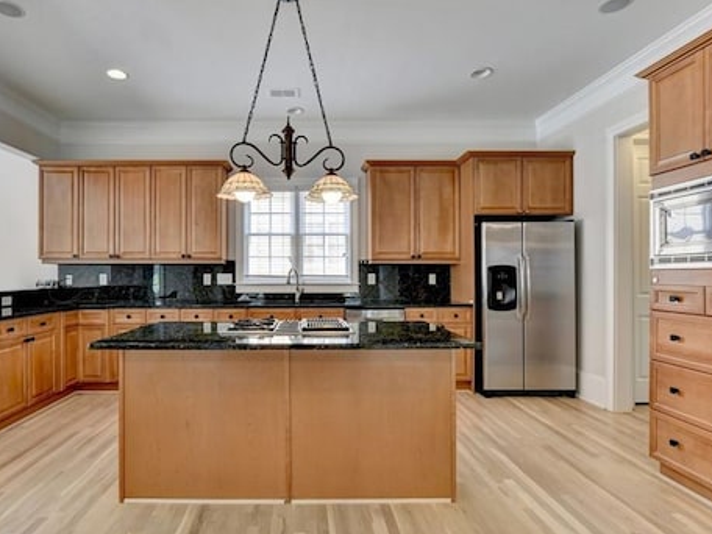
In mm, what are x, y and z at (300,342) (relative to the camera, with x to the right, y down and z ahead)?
(-280, 372, 2295)

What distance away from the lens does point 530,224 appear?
15.5ft

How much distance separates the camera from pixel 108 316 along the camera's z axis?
452cm

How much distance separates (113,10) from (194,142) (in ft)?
8.01

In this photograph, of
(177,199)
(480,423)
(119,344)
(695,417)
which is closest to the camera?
(119,344)

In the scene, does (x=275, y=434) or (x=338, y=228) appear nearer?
(x=275, y=434)

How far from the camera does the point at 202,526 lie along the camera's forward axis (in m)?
2.21

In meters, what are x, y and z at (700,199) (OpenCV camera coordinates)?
(1.80, -0.36, 2.68)

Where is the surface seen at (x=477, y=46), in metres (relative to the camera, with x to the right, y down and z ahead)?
(0.87, -1.63, 3.59)

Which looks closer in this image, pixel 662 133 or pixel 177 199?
pixel 662 133

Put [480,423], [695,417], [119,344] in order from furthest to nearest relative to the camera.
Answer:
1. [480,423]
2. [695,417]
3. [119,344]

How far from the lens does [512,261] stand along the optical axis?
186 inches

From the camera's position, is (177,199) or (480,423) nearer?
(480,423)

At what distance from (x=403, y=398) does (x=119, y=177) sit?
392cm

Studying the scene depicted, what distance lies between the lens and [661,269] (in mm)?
2978

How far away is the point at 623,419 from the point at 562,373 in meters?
0.71

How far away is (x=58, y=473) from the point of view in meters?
2.70

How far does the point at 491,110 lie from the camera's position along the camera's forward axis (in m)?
5.12

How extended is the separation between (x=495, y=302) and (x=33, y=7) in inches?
171

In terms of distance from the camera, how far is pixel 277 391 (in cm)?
248

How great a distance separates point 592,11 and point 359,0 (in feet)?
4.89

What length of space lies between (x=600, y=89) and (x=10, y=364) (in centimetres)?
549

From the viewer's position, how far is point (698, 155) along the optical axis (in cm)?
271
